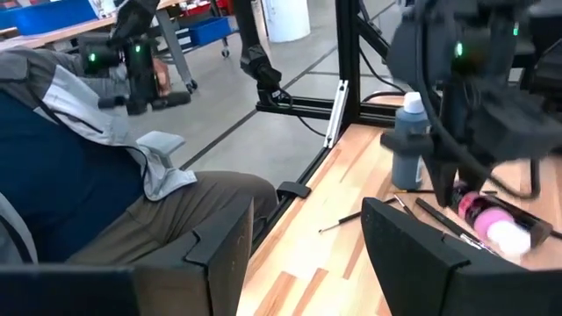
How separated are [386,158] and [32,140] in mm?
762

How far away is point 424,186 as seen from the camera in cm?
47.6

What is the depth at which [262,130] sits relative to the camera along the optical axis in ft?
7.756

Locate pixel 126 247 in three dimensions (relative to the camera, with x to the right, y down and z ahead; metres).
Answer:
(-0.397, 0.226, 0.727)

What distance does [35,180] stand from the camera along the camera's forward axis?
2.069ft

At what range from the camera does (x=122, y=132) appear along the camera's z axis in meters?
0.828

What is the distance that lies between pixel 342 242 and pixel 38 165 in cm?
68.1

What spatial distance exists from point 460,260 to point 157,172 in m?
0.957

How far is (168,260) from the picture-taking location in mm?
60

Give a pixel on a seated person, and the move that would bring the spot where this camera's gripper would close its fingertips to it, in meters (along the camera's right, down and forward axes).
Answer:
[79,167], offset (-0.519, 0.003, 0.606)

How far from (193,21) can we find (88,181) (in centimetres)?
329.5

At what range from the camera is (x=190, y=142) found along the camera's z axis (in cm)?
241.6

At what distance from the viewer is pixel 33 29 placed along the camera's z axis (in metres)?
2.414

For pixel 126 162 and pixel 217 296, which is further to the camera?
pixel 126 162

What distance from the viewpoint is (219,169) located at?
2.028 m

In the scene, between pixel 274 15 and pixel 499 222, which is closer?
pixel 499 222

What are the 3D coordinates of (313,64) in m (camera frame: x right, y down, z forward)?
(0.370, -1.080, 3.267)
